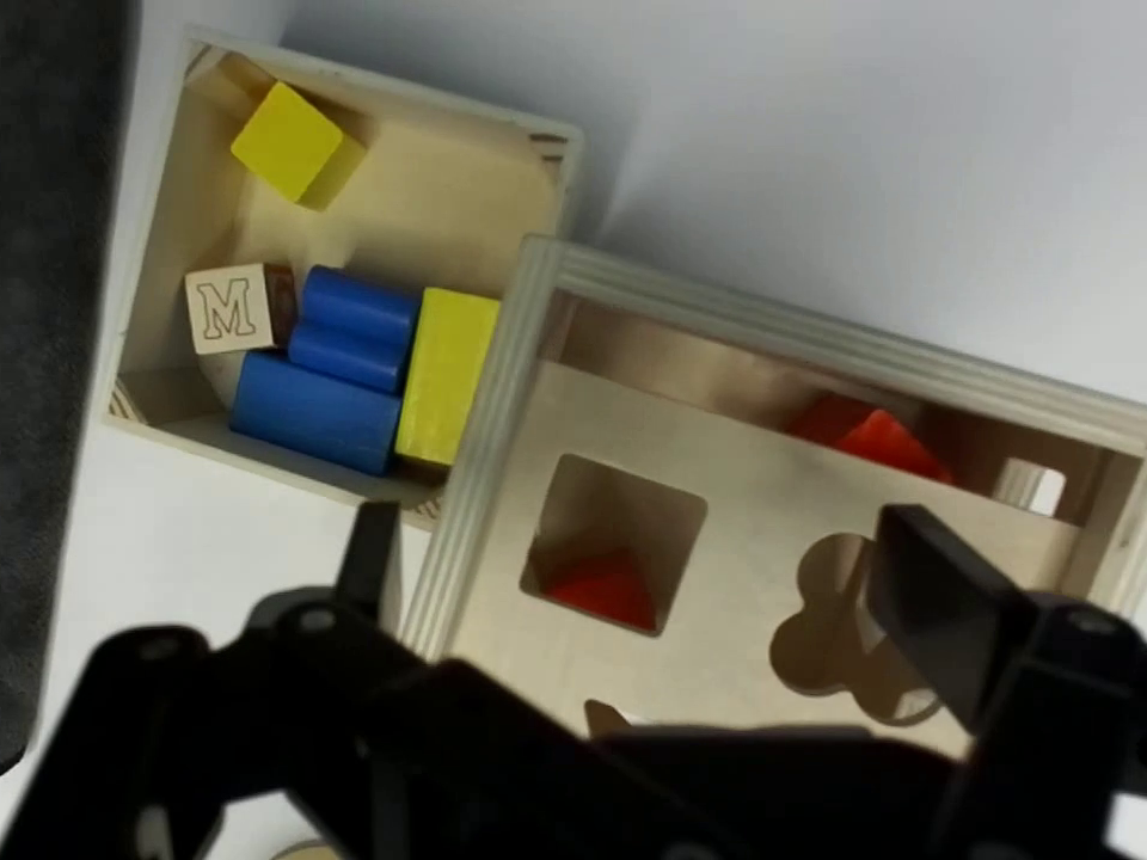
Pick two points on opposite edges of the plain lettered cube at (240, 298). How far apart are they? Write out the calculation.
Real size: about 2.9 cm
Edge pixels: (237, 267), (247, 349)
Size in pixels = sqrt((247 - 237)^2 + (349 - 267)^2) = 83 px
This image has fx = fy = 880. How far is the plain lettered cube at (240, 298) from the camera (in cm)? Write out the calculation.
Distance from the camera = focal length * real size / size in pixels = 880 * 2.9 / 83 = 30.7 cm
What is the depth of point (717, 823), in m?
0.079
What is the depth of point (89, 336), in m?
0.352
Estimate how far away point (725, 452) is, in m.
0.194
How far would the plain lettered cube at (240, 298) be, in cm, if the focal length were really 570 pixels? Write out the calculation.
Distance from the camera = focal length * real size / size in pixels = 570 * 2.9 / 83 = 19.9 cm
